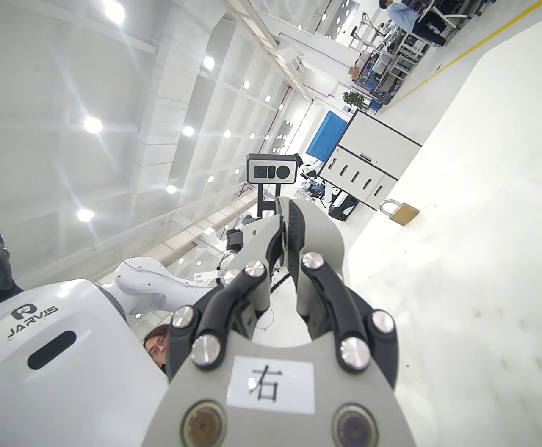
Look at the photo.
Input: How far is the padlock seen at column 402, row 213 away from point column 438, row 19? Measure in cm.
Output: approx. 417.5 centimeters
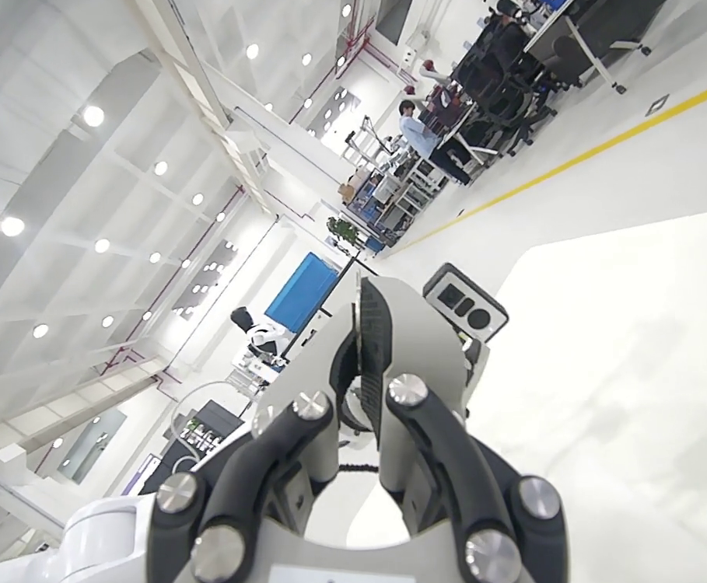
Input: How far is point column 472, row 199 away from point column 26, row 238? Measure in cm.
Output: approx. 456.4 centimeters
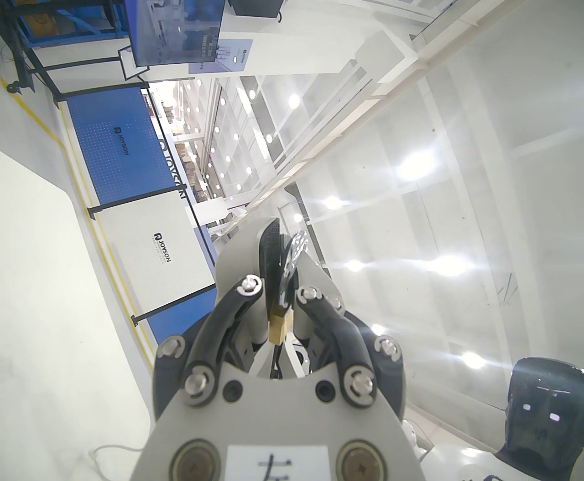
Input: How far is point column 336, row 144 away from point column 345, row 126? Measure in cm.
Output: approx. 74.7 centimeters
